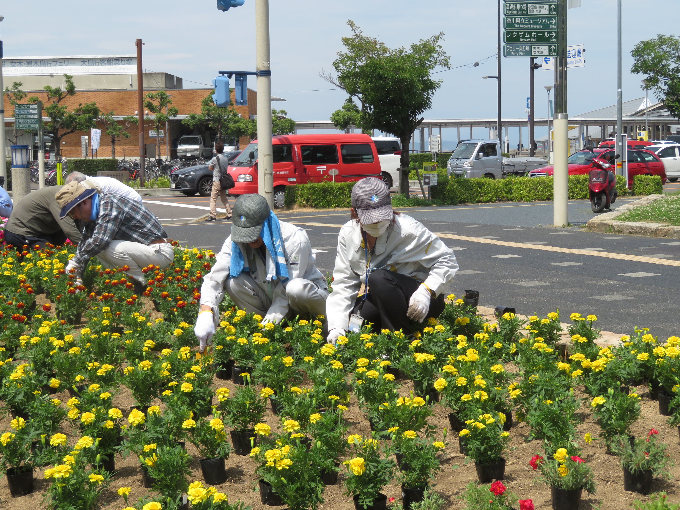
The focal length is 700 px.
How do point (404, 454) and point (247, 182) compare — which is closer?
point (404, 454)

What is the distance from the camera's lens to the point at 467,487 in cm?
243

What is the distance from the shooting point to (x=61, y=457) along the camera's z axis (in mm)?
2840

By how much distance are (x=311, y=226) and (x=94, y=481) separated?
39.1ft

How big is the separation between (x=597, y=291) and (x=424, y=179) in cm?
1259

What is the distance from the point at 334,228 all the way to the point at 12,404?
10535 mm

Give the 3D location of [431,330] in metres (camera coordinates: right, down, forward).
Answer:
(0.54, 0.44, 4.09)

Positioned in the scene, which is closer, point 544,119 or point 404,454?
point 404,454

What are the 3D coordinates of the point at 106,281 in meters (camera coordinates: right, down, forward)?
(-2.01, 0.23, 6.01)

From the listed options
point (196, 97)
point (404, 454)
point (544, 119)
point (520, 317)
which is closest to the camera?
point (404, 454)

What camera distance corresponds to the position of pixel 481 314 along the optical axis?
5.31 metres

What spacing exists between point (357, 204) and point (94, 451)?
1992 mm

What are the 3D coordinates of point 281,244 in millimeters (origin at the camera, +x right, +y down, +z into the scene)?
(-371, -64, 4402)

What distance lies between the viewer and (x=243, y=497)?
268 centimetres

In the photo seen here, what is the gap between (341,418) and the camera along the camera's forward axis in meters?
3.11

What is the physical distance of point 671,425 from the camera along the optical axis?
3.06 meters

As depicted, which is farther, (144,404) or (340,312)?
(340,312)

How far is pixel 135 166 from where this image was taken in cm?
3497

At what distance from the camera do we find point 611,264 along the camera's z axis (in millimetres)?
8414

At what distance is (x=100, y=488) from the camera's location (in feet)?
8.59

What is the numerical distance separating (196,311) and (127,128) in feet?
168

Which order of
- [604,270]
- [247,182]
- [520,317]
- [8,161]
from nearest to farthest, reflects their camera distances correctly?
[520,317], [604,270], [247,182], [8,161]

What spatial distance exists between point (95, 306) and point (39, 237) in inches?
121
